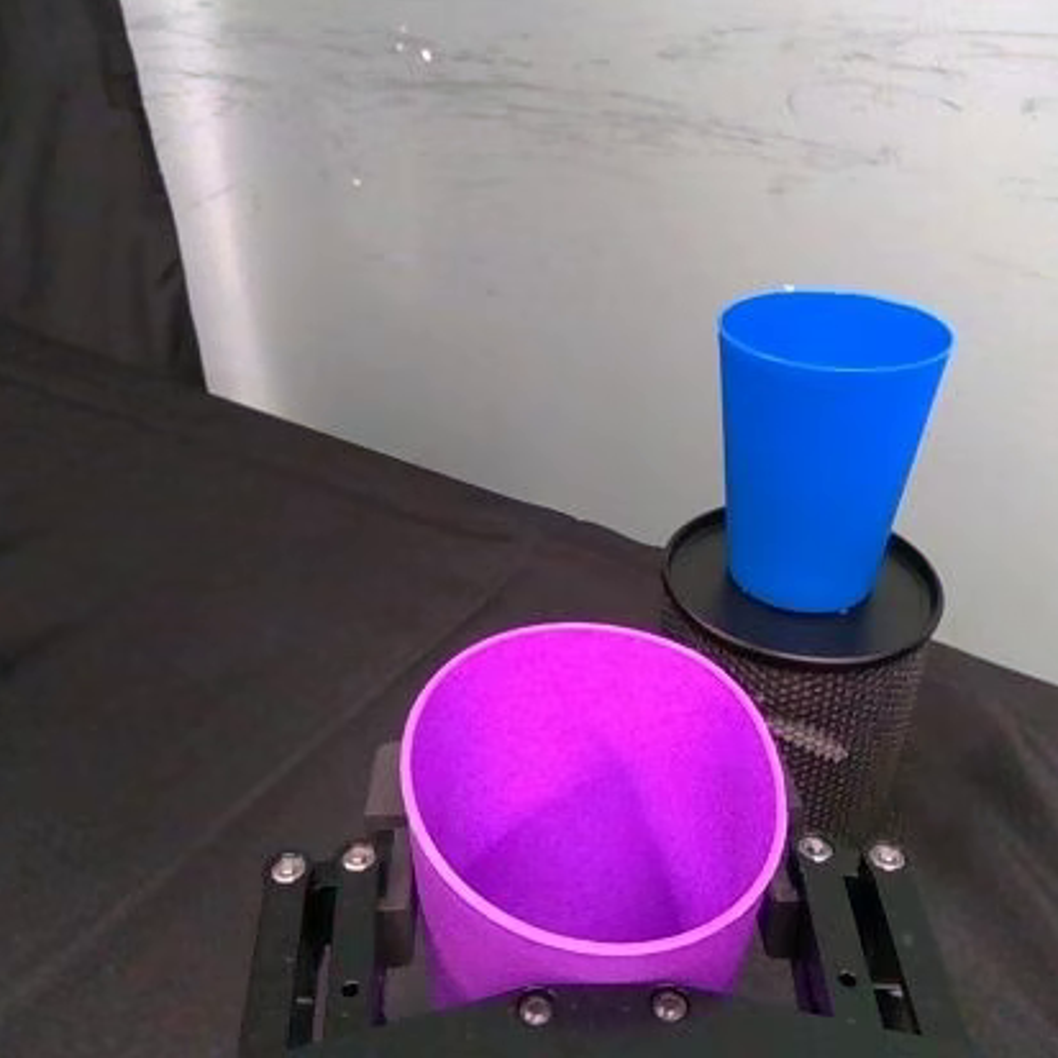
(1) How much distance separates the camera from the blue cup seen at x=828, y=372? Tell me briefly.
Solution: The blue cup seen at x=828, y=372 has a depth from the camera of 0.253 meters.
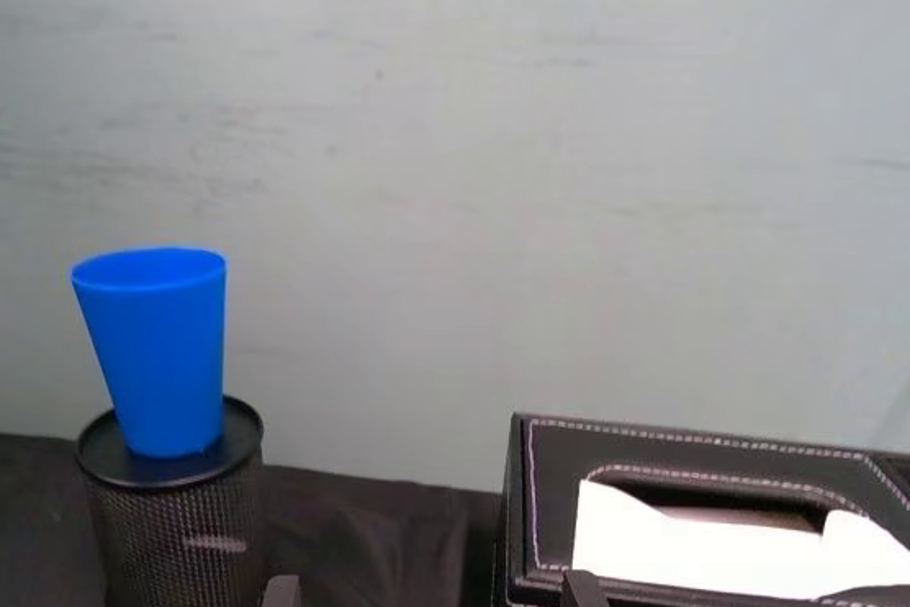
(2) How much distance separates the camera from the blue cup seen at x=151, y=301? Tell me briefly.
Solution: The blue cup seen at x=151, y=301 has a depth from the camera of 0.246 meters.
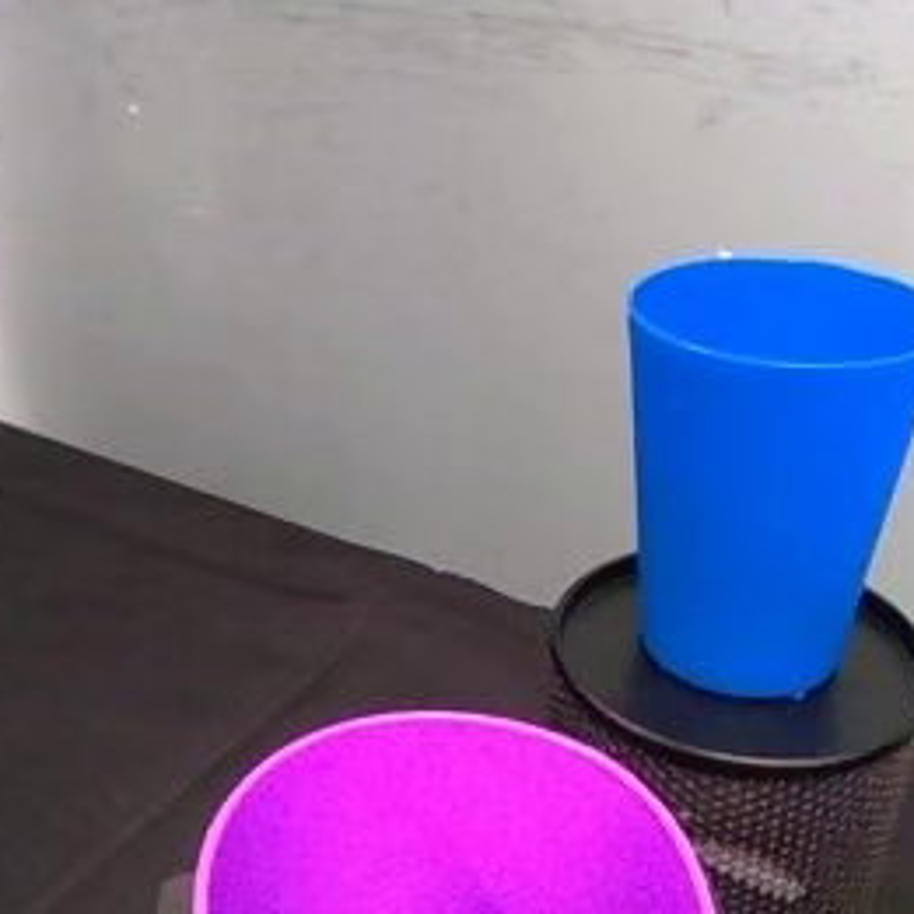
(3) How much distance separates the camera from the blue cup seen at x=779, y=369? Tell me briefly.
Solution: The blue cup seen at x=779, y=369 has a depth from the camera of 0.253 meters.
